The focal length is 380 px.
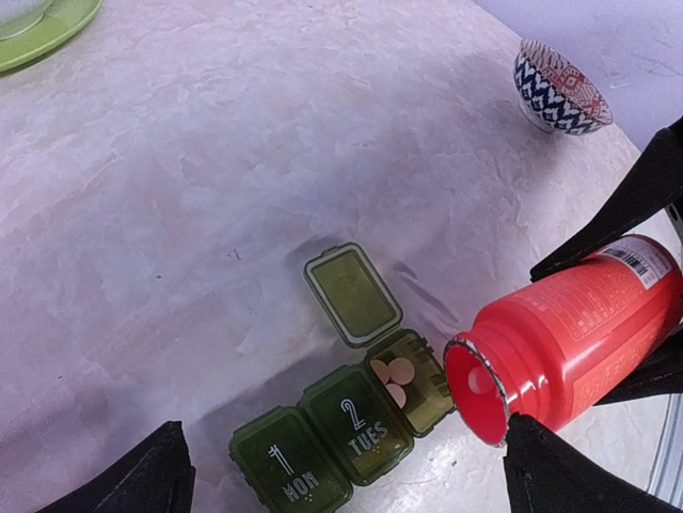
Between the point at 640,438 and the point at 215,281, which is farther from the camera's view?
the point at 640,438

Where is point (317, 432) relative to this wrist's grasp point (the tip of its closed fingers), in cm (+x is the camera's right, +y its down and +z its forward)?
(-1.0, 0.9, 2.5)

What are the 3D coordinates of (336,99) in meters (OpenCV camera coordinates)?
(-0.004, -0.106, 0.240)

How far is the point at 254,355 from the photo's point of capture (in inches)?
5.84

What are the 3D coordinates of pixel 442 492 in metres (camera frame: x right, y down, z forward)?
(0.044, 0.104, 0.141)

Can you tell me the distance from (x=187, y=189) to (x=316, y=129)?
3.45 inches

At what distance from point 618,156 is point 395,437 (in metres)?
0.457

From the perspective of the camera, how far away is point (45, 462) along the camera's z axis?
98 mm

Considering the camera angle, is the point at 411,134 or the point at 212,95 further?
the point at 411,134

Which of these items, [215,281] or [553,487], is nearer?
[553,487]

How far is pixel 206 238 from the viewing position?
0.165 m

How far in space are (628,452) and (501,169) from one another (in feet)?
0.743

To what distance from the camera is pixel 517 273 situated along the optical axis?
21.6 cm

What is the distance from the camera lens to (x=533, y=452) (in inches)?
3.03

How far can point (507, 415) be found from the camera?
0.097 meters

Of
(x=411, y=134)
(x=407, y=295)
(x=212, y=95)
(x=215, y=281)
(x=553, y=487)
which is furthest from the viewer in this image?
(x=411, y=134)

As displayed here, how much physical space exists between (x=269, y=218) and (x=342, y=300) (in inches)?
2.32

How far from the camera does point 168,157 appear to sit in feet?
0.588

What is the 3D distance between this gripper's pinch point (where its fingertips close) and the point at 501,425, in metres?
0.049

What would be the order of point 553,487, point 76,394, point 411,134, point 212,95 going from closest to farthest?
point 553,487 < point 76,394 < point 212,95 < point 411,134

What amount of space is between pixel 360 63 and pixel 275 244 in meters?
0.182

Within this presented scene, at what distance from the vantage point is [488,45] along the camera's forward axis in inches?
15.34

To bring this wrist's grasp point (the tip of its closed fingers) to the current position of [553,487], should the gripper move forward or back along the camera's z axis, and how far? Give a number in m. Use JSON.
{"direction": "back", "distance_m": 0.028}

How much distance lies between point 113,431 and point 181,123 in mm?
162

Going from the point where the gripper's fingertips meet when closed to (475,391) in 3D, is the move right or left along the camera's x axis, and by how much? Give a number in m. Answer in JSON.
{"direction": "right", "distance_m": 0.043}

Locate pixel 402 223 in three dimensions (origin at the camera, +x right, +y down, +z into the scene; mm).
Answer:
(33, -18, 204)

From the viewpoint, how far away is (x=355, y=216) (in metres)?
0.197
